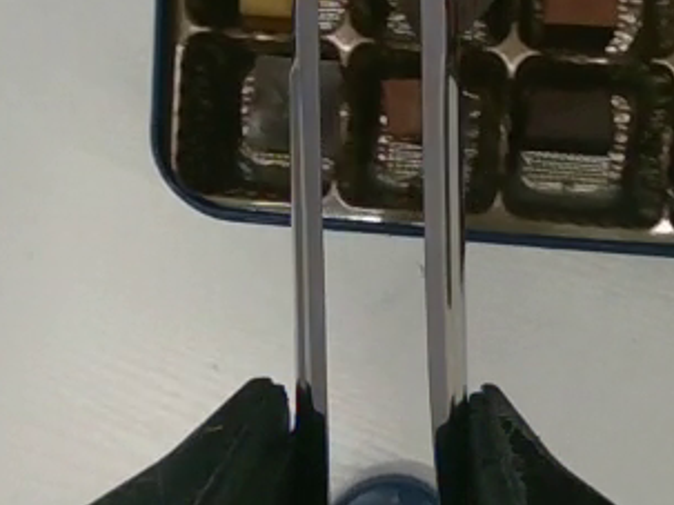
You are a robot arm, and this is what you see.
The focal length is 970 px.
How far does pixel (554,274) lie from the point of view of this shot? (in m)
Approx. 0.297 metres
At what distance from the camera does pixel (372,468) appear? (in m)
Approx. 0.311 metres
So how far away from us is pixel (143,301) in this picture? (in m)
Approx. 0.318 metres
